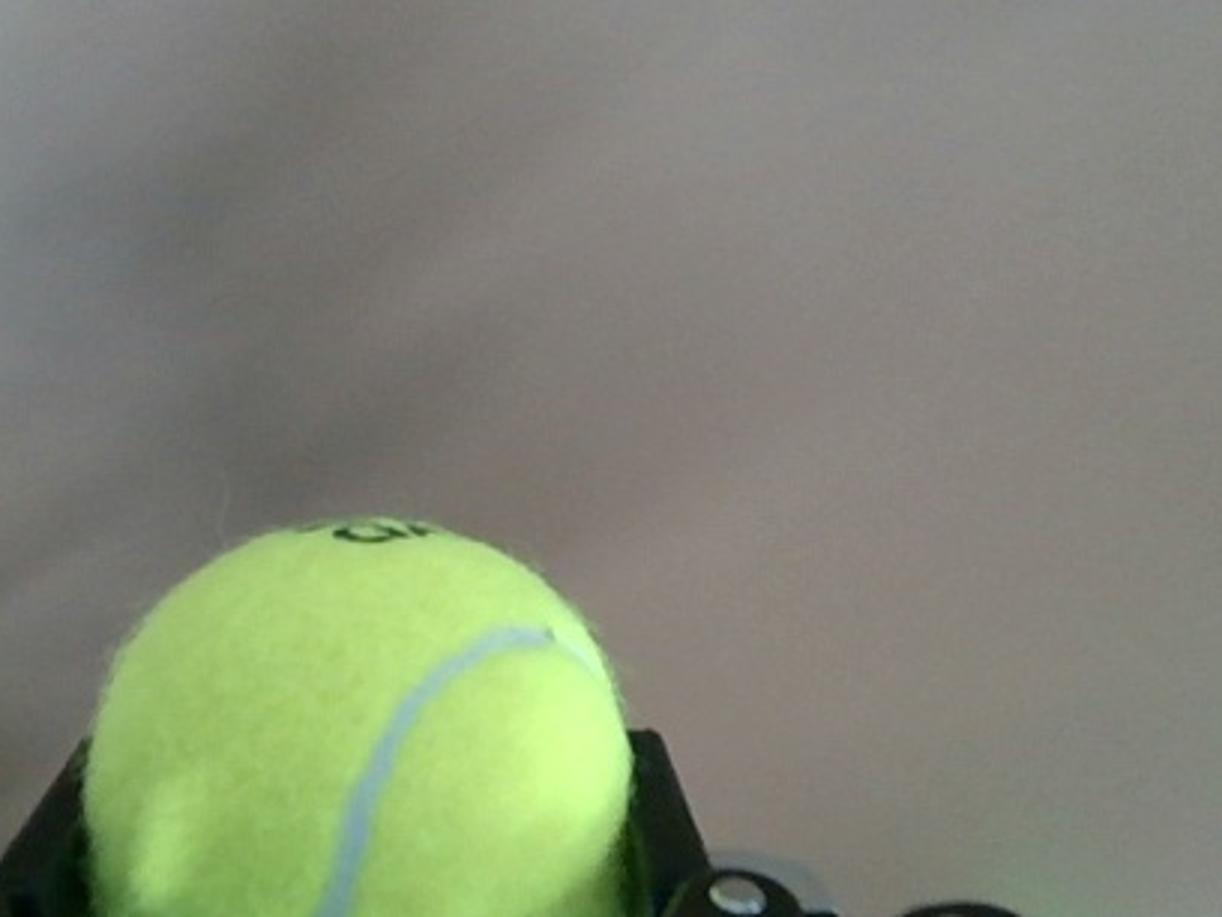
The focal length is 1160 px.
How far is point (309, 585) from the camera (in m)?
0.131
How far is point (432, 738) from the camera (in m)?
0.119
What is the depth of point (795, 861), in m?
0.473
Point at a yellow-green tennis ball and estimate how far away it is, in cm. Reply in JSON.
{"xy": [363, 762], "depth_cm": 11.7}
